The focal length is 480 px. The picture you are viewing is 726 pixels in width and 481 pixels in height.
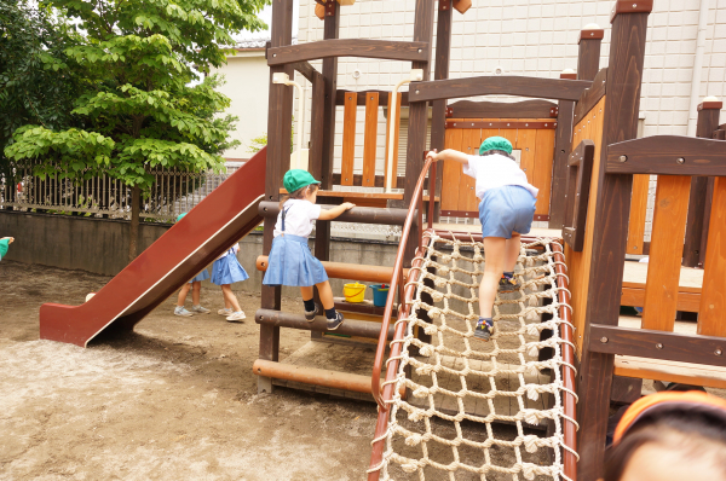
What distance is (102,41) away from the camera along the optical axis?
24.7 feet

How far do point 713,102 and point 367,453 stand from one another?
168 inches

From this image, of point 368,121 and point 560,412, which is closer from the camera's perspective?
point 560,412

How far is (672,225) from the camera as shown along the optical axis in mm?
2148

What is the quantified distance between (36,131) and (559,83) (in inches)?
286

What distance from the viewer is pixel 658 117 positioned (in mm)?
7535

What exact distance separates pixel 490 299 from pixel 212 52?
7226 millimetres

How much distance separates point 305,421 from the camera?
3797 millimetres

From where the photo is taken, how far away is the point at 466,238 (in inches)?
150

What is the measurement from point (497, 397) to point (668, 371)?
1659mm

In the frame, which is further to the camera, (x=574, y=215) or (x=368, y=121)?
(x=368, y=121)

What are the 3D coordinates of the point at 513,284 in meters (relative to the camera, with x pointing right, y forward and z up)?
(1.09, 3.46, -0.32)

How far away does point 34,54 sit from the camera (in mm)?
7637

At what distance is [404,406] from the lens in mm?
2418

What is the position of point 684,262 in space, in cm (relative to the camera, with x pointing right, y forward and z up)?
(288, 428, -20)

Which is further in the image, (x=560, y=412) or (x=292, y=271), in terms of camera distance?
(x=292, y=271)

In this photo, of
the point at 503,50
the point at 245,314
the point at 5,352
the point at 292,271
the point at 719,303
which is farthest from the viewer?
the point at 503,50

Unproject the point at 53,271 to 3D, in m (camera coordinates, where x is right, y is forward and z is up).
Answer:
(-6.19, 9.58, -0.62)

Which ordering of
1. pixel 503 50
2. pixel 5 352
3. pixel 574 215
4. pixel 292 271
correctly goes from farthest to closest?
pixel 503 50 > pixel 5 352 > pixel 292 271 > pixel 574 215

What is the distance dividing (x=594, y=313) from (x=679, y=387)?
958mm

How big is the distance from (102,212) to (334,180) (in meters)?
6.60

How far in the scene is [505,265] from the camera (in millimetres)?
3418

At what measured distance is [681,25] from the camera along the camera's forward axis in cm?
730
